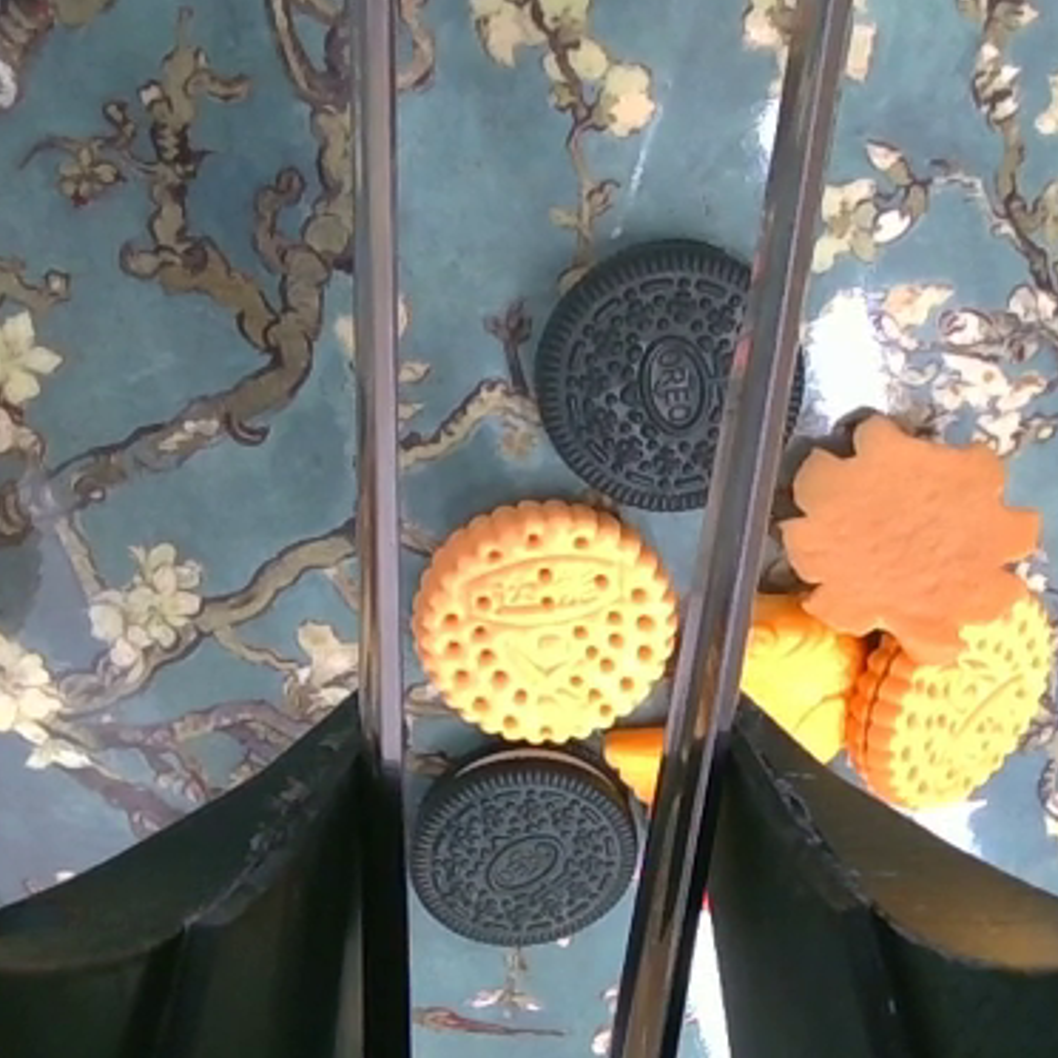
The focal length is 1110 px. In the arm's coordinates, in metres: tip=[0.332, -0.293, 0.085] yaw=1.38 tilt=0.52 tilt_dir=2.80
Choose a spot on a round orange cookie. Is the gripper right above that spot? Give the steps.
Round orange cookie: at (544, 604)
Spot straight below the gripper: (523, 569)
Error right in the image: about 0.003 m
Error up in the image: about -0.007 m
Image right, in the arm's axes = (cos(yaw), sin(yaw)) = (cos(1.38), sin(1.38)) = (0.190, 0.982)
Image up, in the arm's axes = (-sin(yaw), cos(yaw)) = (-0.982, 0.190)
Move = error right * image right + error up * image up = 0.003 * (0.190, 0.982) + (-0.007) * (-0.982, 0.190) = (0.007, 0.002) m
Goal = tip + move = (0.332, -0.293) + (0.007, 0.002) = (0.339, -0.291) m
Length of the move = sqrt(0.007^2 + 0.002^2) = 0.007 m
Lined up (within 0.02 m)? 0.007 < 0.02, so yes
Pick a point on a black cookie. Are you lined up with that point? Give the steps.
Black cookie: at (635, 354)
Spot straight below the gripper: (523, 569)
Error right in the image: about 0.019 m
Error up in the image: about 0.037 m
Image right, in the arm's axes = (cos(yaw), sin(yaw)) = (cos(1.38), sin(1.38)) = (0.190, 0.982)
Image up, in the arm's axes = (-sin(yaw), cos(yaw)) = (-0.982, 0.190)
Move = error right * image right + error up * image up = 0.019 * (0.190, 0.982) + 0.037 * (-0.982, 0.190) = (-0.033, 0.026) m
Goal = tip + move = (0.332, -0.293) + (-0.033, 0.026) = (0.299, -0.267) m
Length of the move = sqrt((-0.033)^2 + 0.026^2) = 0.042 m
Lined up (within 0.02 m)? 0.042 >= 0.02, so no
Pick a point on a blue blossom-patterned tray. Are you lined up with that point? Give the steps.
Blue blossom-patterned tray: at (27, 172)
Spot straight below the gripper: (523, 569)
Error right in the image: about -0.078 m
Error up in the image: about 0.067 m
Image right, in the arm's axes = (cos(yaw), sin(yaw)) = (cos(1.38), sin(1.38)) = (0.190, 0.982)
Image up, in the arm's axes = (-sin(yaw), cos(yaw)) = (-0.982, 0.190)
Move = error right * image right + error up * image up = -0.078 * (0.190, 0.982) + 0.067 * (-0.982, 0.190) = (-0.081, -0.064) m
Goal = tip + move = (0.332, -0.293) + (-0.081, -0.064) = (0.251, -0.357) m
Length of the move = sqrt((-0.081)^2 + (-0.064)^2) = 0.103 m
Lined up (within 0.02 m)? 0.103 >= 0.02, so no
